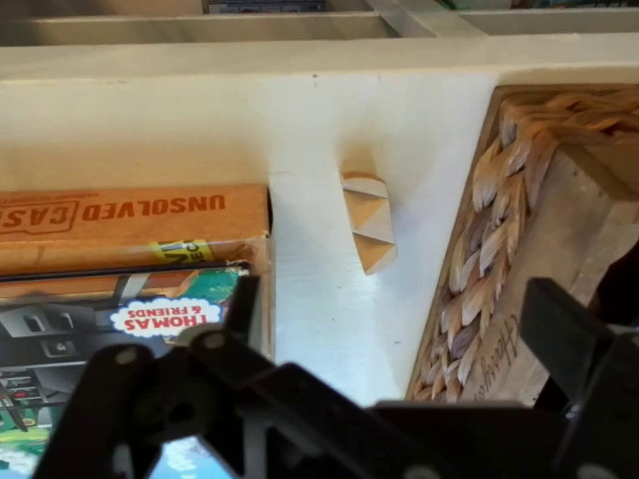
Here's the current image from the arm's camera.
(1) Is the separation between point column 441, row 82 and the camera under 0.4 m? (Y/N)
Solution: Y
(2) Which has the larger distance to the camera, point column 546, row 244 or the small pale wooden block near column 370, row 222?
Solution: the small pale wooden block near column 370, row 222
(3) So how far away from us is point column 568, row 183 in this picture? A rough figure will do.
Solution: roughly 0.21 m
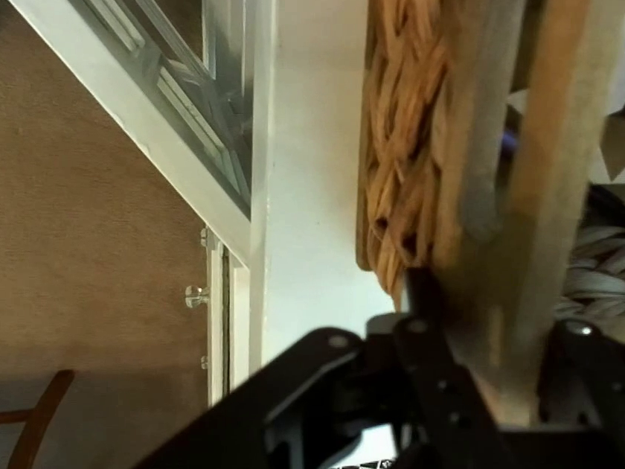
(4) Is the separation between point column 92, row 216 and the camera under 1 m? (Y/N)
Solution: N
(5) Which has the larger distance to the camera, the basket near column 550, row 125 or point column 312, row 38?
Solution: point column 312, row 38
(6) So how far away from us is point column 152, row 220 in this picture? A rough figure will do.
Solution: roughly 1.40 m
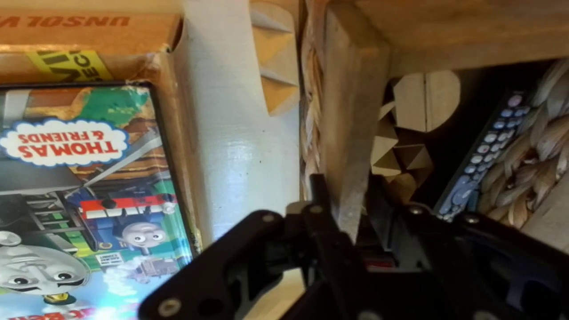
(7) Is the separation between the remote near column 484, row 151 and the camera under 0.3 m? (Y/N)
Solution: Y
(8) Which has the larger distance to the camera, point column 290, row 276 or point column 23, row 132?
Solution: point column 290, row 276
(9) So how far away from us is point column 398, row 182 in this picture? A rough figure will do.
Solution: roughly 0.26 m
